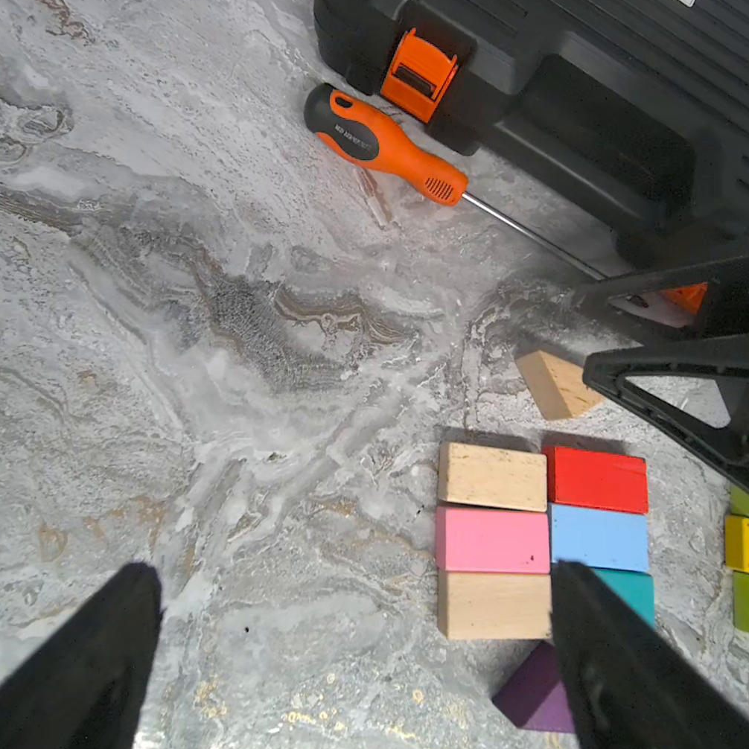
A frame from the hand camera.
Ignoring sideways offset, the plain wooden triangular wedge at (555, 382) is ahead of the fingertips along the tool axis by 0.179 m.
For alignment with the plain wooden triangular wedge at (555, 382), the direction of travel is right.
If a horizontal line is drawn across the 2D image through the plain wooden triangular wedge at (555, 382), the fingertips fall below it.
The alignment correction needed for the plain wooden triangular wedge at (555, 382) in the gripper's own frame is 0.115 m to the right and 0.078 m down.
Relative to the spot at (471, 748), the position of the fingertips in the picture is higher.
